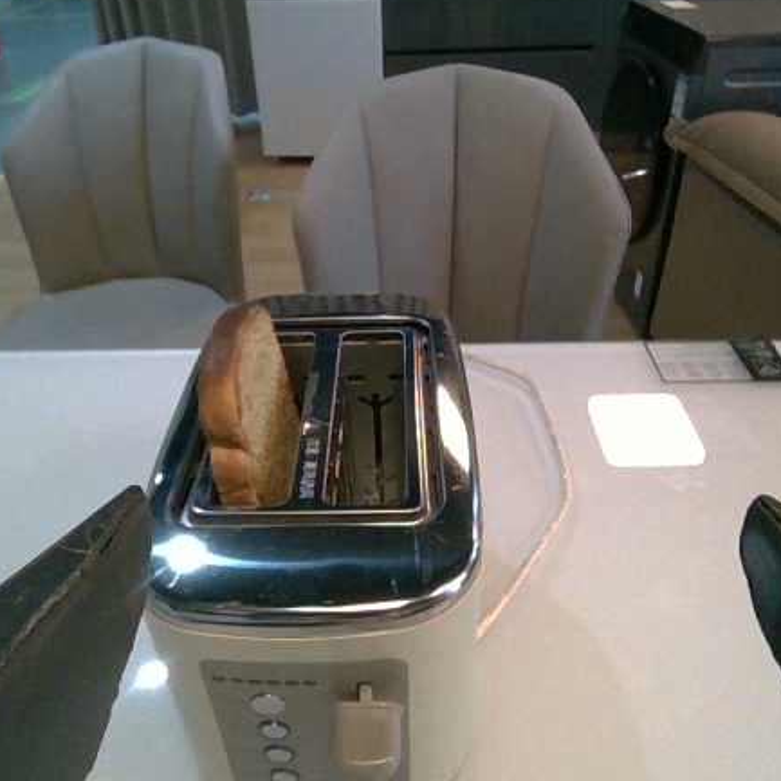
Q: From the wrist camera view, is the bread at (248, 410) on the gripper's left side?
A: yes
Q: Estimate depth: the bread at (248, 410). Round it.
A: 33 centimetres
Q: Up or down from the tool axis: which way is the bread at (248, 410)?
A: down
